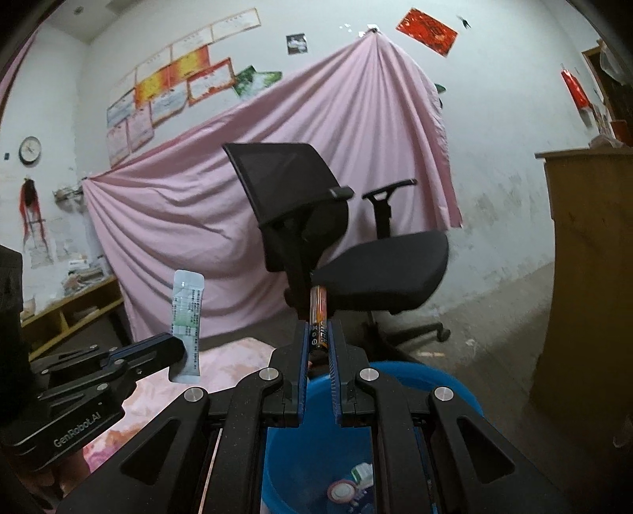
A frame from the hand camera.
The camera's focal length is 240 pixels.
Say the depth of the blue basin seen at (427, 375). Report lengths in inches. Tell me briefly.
The blue basin seen at (427, 375) appears at a camera distance of 11.1 inches.
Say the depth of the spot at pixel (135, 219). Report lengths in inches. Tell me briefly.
The spot at pixel (135, 219) appears at a camera distance of 39.6 inches.
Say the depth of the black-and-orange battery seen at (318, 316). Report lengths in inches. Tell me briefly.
The black-and-orange battery seen at (318, 316) appears at a camera distance of 4.9 inches.
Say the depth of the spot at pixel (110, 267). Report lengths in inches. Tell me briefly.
The spot at pixel (110, 267) appears at a camera distance of 41.5 inches.
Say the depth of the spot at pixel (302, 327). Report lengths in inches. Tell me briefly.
The spot at pixel (302, 327) appears at a camera distance of 4.4 inches.
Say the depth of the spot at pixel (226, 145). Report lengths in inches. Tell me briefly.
The spot at pixel (226, 145) appears at a camera distance of 25.4 inches.
